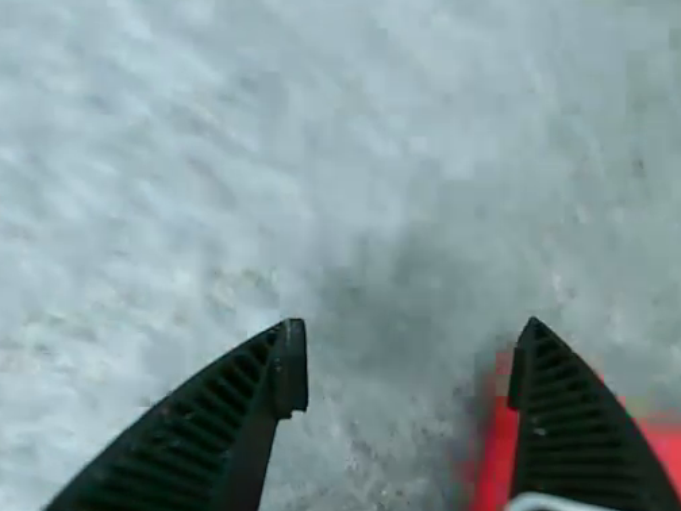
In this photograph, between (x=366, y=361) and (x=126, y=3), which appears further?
(x=366, y=361)

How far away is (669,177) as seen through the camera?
0.13 m

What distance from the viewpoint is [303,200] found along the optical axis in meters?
0.12

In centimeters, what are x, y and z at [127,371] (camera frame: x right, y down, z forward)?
(-4.5, 2.4, 13.1)

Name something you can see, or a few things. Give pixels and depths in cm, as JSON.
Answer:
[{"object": "grey cover", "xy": [318, 123], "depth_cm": 11.7}]

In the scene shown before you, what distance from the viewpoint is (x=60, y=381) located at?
129mm

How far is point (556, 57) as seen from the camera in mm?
117

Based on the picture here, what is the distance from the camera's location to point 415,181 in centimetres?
12.3

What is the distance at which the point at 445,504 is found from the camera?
15.3 cm

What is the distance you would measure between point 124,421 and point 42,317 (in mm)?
29

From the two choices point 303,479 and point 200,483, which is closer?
point 200,483

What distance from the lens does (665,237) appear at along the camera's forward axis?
5.22 inches

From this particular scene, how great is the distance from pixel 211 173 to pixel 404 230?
0.04 meters

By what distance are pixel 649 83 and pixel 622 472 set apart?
7.6 centimetres

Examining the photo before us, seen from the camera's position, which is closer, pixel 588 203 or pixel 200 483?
pixel 200 483

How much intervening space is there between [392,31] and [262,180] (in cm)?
3.7

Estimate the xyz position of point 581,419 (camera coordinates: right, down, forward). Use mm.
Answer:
(37, 25, 97)

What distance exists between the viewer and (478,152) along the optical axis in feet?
0.40
